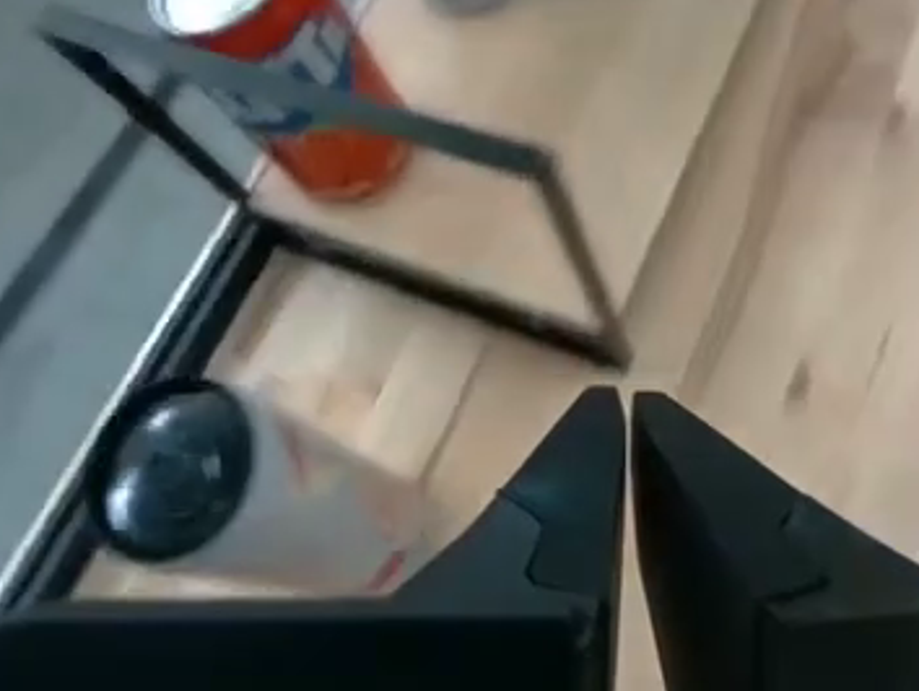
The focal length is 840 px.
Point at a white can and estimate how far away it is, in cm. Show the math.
Position in the image: (234, 500)
Edges: (240, 579), (282, 410)
Apparent span = √((282 - 240)² + (579 - 410)²) = 174 px
True span ≈ 5.0 cm
Distance from the camera = focal length · true span / apparent span = 840 · 5.0 / 174 = 24.1 cm
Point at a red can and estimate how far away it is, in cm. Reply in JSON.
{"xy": [245, 1], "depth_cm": 29.0}
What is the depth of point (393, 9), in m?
0.441
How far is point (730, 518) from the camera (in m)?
0.070
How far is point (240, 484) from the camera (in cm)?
23.3
